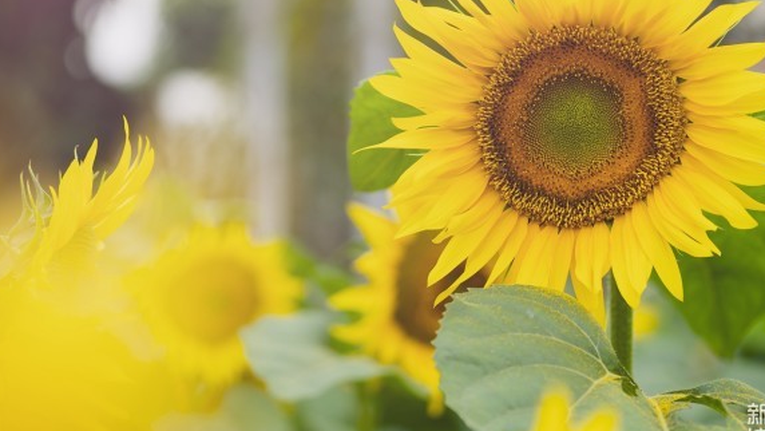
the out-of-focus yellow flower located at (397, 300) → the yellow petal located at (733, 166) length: 0.446 m
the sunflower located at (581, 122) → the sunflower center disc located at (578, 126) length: 0.002 m
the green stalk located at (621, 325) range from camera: 0.663 m
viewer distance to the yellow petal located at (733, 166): 0.644 m
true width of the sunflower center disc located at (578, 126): 0.085 m
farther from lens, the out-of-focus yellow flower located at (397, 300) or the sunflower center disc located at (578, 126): the out-of-focus yellow flower
